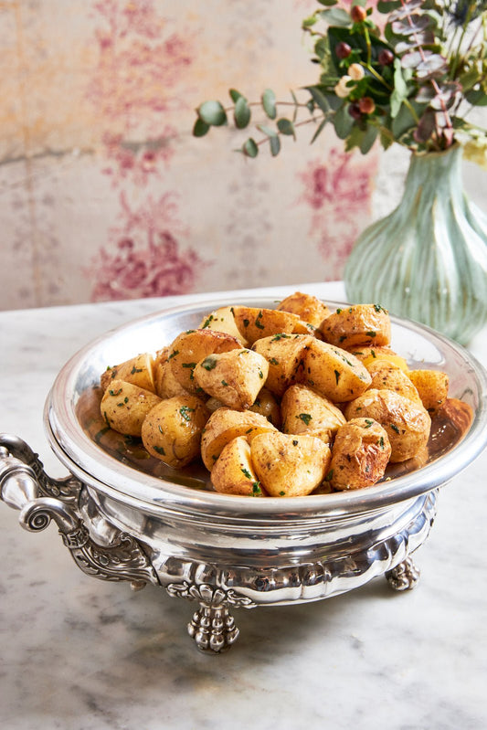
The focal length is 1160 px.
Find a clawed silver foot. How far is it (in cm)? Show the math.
Position in the image: (213, 629)
Edges: (195, 612), (230, 645)
Size in the image = √((230 − 195)² + (645 − 612)²) = 48 px
True size ≈ 2.9 cm
Depth = focal length × true size ÷ size in the image = 1160 × 2.9 ÷ 48 = 70.1 cm
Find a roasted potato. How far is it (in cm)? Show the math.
Position in the image: (394, 420)
Edges: (360, 396), (426, 443)
Size in the image = √((426 − 360)² + (443 − 396)²) = 81 px
True size ≈ 4.9 cm
Depth = focal length × true size ÷ size in the image = 1160 × 4.9 ÷ 81 = 70.2 cm
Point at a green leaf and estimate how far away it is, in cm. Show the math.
Position in the image: (397, 89)
Edges: (396, 116), (399, 58)
Size in the image = √((399 − 396)² + (116 − 58)²) = 58 px
True size ≈ 4.6 cm
Depth = focal length × true size ÷ size in the image = 1160 × 4.6 ÷ 58 = 92.0 cm
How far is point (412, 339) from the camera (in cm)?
85.4
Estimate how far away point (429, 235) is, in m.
1.020
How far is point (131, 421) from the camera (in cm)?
73.1
